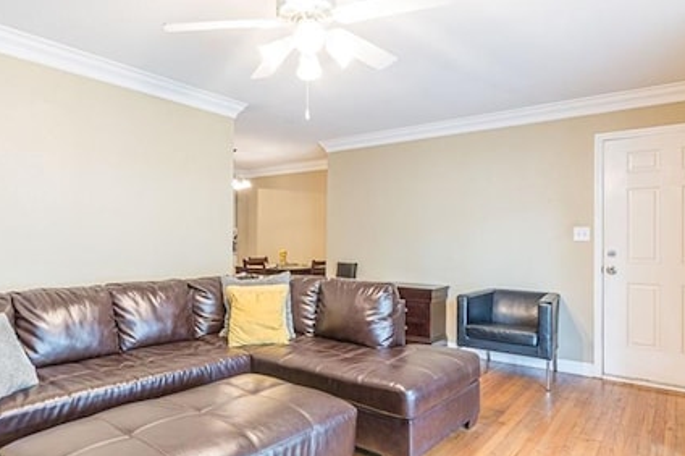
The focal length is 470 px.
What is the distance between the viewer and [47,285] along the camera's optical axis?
301 centimetres

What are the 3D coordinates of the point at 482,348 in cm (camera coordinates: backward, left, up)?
(-413, -118, -103)

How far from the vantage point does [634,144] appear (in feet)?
13.9

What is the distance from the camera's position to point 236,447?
1597mm

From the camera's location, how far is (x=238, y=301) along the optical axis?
329cm

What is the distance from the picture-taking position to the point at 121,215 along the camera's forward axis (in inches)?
136

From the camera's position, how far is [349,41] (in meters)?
2.32

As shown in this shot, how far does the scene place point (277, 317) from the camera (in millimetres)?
3258

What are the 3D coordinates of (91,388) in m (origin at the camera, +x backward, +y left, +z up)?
(-2.19, 1.23, -0.79)

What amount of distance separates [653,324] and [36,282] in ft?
15.5

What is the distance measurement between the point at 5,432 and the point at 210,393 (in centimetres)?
87

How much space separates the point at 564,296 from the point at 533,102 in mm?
1769

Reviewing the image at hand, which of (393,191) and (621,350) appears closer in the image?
(621,350)

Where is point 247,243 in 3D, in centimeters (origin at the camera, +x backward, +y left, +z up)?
(-795, 164, -27)

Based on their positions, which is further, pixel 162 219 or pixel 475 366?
pixel 162 219

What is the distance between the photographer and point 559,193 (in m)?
4.52

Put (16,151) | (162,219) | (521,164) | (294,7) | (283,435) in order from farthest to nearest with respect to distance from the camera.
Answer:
(521,164)
(162,219)
(16,151)
(294,7)
(283,435)

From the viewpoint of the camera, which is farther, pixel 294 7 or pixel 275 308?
pixel 275 308

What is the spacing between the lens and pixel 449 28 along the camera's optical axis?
2843mm

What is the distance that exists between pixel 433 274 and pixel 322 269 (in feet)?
5.23

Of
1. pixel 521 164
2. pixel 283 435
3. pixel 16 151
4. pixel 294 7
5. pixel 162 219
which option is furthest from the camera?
pixel 521 164

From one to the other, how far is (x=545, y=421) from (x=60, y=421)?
2.91 meters

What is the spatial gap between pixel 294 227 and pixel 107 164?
4.09 metres
